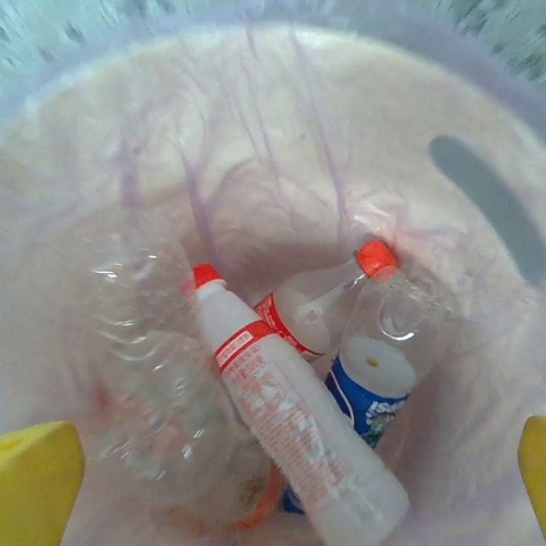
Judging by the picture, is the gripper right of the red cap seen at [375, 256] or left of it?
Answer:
left
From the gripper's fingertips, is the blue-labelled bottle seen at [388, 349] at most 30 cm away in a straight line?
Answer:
yes
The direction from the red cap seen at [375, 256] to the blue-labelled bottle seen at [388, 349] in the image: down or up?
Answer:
down
